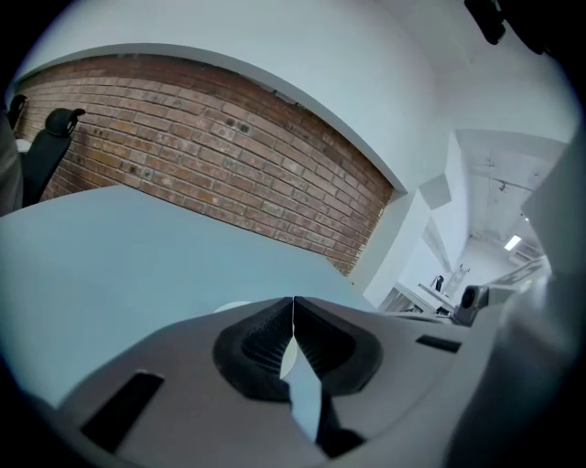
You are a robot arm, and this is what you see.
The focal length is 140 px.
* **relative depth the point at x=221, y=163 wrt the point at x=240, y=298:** 26 cm
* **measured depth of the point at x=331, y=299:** 41 cm
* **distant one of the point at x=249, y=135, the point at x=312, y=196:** The point at x=312, y=196
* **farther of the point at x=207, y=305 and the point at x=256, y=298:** The point at x=256, y=298
